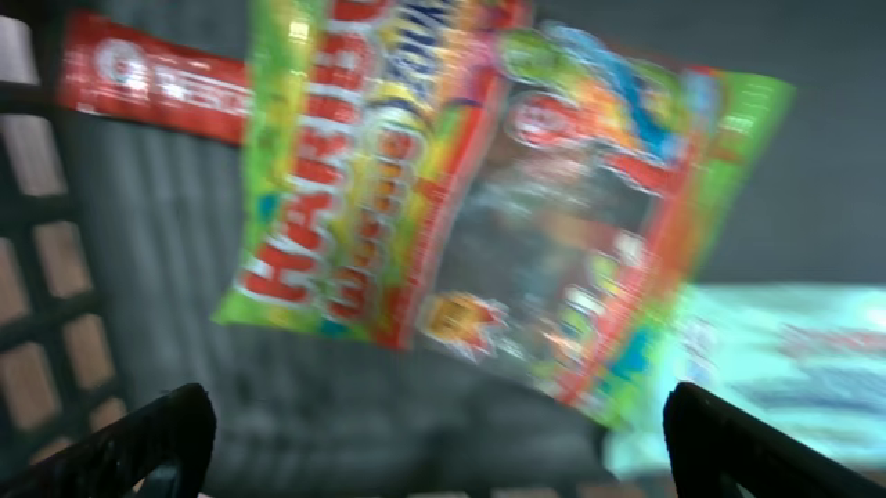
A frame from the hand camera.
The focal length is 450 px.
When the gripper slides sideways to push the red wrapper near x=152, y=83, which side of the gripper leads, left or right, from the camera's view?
left

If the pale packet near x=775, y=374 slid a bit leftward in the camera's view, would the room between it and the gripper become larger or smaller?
smaller

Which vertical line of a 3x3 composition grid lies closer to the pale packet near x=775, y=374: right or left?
right

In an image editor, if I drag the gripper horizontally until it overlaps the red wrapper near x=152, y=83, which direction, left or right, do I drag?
left

